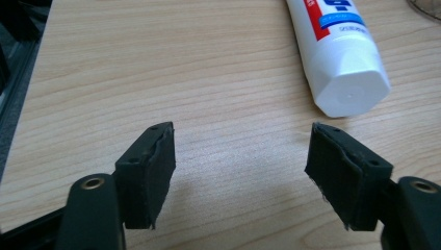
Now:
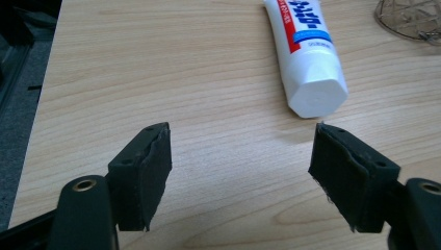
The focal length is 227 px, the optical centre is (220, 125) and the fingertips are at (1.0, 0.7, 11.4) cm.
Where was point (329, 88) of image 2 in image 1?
[367, 81]
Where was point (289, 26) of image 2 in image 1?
[313, 9]
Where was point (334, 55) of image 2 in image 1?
[371, 42]
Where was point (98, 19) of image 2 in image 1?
[95, 6]
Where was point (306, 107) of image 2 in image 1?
[336, 105]
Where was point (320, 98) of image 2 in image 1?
[355, 93]
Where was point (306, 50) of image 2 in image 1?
[337, 36]
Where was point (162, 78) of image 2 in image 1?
[166, 71]
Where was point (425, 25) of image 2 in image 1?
out of view
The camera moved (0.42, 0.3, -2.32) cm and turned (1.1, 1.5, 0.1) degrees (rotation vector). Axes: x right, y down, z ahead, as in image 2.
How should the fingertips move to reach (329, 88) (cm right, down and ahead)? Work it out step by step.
Same point in image 1: (367, 81)
Lens distortion: small
With the camera's turn undone = (367, 81) rotated by (-1.1, -1.5, -0.1) degrees = (358, 86)
Disparity in x = 358 − 329 = 29 px
Pixels from centre = 358 − 220 = 138 px
Depth = (focal length × move right − pixels from centre × move ahead) / disparity = (227 × 0.42 − 138 × (-2.32)) / 29 = (95.34 − (-320.16)) / 29 = 415.5 / 29 = 14.3 cm
Right of the camera = (x − centre x) × depth / focal length = (329 − 220) × 14.3 / 227 = 6.9 cm
Down from the camera = (y − centre y) × depth / focal length = (88 − 125) × 14.3 / 227 = -2.3 cm
Offset = (right, down, depth) − fingertips = (6.9, -2.3, 14.3) − (1.0, 0.7, 11.4) = (5.9, -3.0, 2.9) cm
Between the fingers? no
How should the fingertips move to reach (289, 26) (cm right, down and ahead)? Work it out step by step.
Same point in image 1: (313, 9)
Lens distortion: small
With the camera's turn undone = (313, 9) rotated by (-1.1, -1.5, -0.1) degrees = (305, 15)
Disparity in x = 305 − 289 = 16 px
Pixels from centre = 305 − 220 = 85 px
Depth = (focal length × move right − pixels from centre × move ahead) / disparity = (227 × 0.42 − 85 × (-2.32)) / 16 = (95.34 − (-197.2)) / 16 = 292.54 / 16 = 18.3 cm
Right of the camera = (x − centre x) × depth / focal length = (289 − 220) × 18.3 / 227 = 5.6 cm
Down from the camera = (y − centre y) × depth / focal length = (26 − 125) × 18.3 / 227 = -8.0 cm
Offset = (right, down, depth) − fingertips = (5.6, -8.0, 18.3) − (1.0, 0.7, 11.4) = (4.6, -8.7, 6.9) cm
Between the fingers? no
